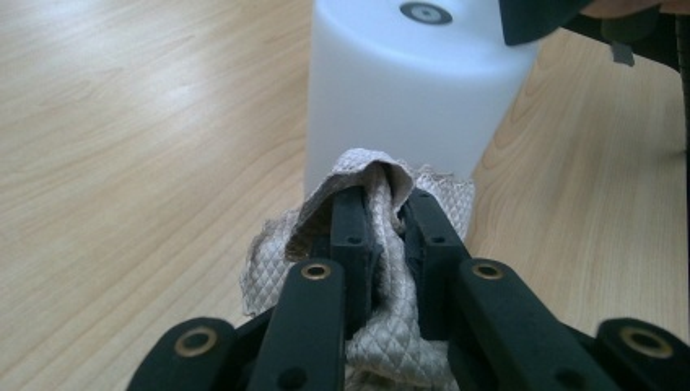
> Going by depth from the camera, is the quilted beige cloth at 396,282 the nearer one relative to the point at 602,194?
(A) No
(B) Yes
B
> Is the camera closer to the point at 184,253 than to the point at 627,67?
(A) No
(B) Yes
B
> i need the depth for the point at 215,83
(A) 16.0 centimetres
(B) 27.8 centimetres
B
> What's the distance to the point at 539,96 from the camera position?
(A) 32.3 centimetres
(B) 59.5 centimetres
(C) 17.6 centimetres
(D) 9.6 centimetres
A
> What is the direct line distance between the quilted beige cloth at 396,282 and the point at 627,67?
(A) 22.5 centimetres
(B) 44.6 centimetres
B
> Check if the point at 632,220 is closer to camera than the point at 262,38.
(A) No
(B) Yes
B
> What distance is there between the point at 632,220 and the point at 215,83?
(A) 16.8 centimetres
(B) 32.0 centimetres
(C) 8.8 centimetres
B
